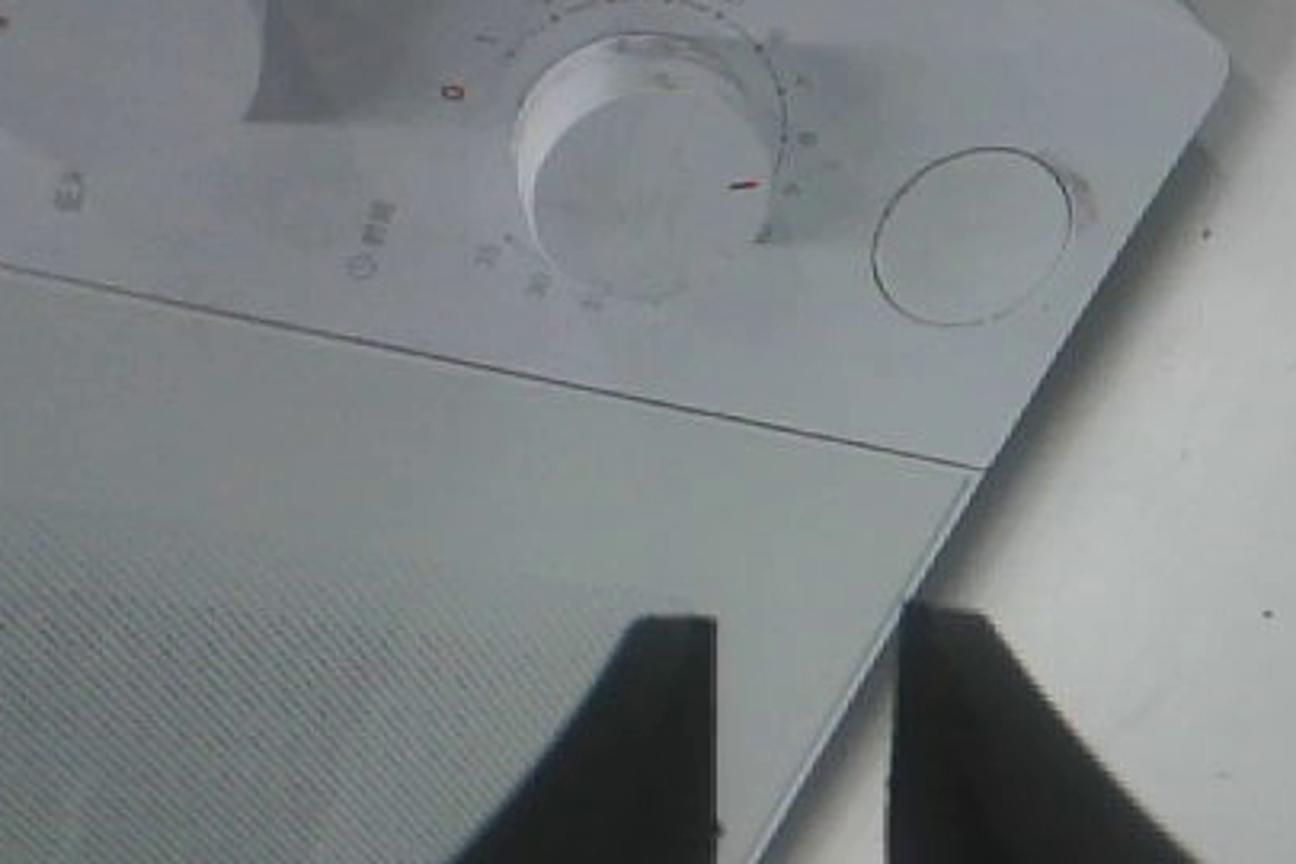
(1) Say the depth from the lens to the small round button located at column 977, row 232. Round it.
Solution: 27cm
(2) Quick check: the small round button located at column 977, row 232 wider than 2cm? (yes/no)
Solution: Yes
